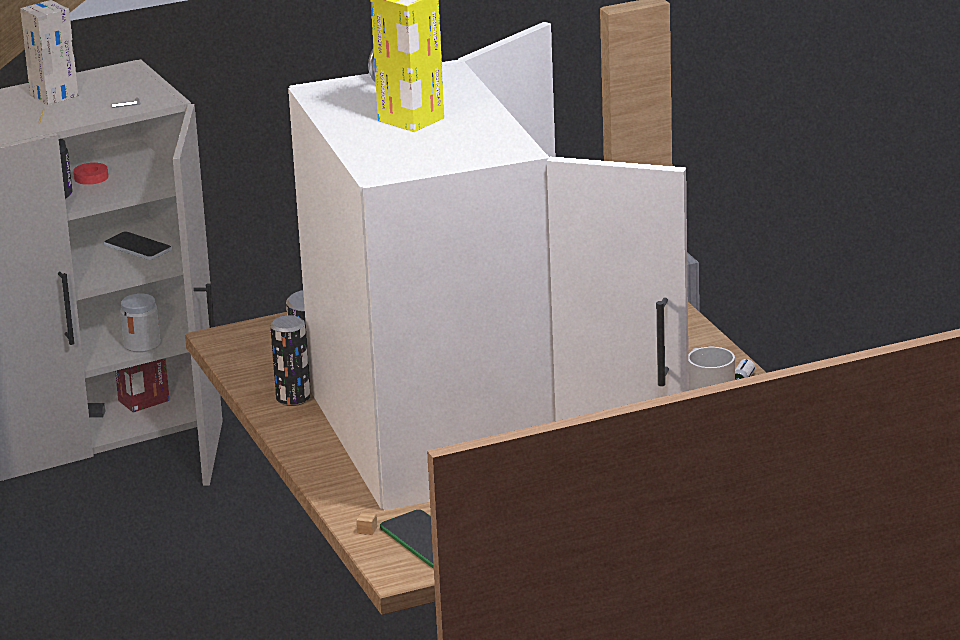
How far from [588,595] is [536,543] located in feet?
0.392

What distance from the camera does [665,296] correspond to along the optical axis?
4.336 m

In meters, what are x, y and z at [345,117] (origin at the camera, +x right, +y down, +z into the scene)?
(-0.195, -0.293, 4.467)

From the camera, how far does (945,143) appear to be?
25.608 feet

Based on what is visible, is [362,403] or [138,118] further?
[138,118]

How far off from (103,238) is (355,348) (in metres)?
2.242

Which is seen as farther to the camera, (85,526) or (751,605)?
(85,526)

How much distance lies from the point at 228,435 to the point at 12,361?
512 millimetres

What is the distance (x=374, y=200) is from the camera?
4.247 m

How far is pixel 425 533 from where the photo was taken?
14.363 ft

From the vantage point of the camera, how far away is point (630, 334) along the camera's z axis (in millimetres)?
4379

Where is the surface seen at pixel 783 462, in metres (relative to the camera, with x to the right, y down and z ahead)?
(0.400, 0.188, 4.067)

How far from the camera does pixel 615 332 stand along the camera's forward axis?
14.386 feet

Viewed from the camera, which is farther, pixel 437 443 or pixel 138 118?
pixel 138 118

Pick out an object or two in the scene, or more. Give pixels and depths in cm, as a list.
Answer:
- can [290, 360]: 472.2 cm
- block [366, 523]: 438.9 cm

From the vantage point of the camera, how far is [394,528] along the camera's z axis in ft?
14.417

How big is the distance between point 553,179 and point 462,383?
0.330m

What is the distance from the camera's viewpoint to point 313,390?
15.687 ft
